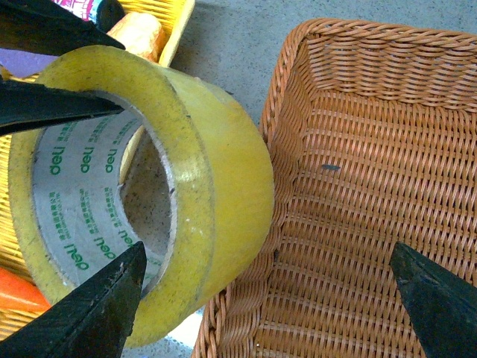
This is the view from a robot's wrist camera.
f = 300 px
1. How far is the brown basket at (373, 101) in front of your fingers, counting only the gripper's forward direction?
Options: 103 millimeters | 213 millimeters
213 millimeters
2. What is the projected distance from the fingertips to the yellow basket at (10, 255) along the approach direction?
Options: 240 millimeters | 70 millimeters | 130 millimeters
130 millimeters
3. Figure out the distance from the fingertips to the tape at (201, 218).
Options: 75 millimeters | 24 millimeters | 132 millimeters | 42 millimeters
24 millimeters
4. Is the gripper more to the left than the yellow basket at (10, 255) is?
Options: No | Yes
No
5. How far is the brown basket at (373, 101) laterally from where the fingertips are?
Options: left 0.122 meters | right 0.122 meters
right 0.122 meters
